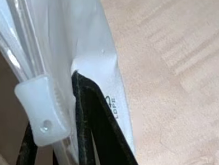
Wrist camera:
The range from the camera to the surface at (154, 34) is 11 in.
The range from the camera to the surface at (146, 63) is 10 in.
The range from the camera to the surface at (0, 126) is 9 in.
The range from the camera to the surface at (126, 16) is 11 in.
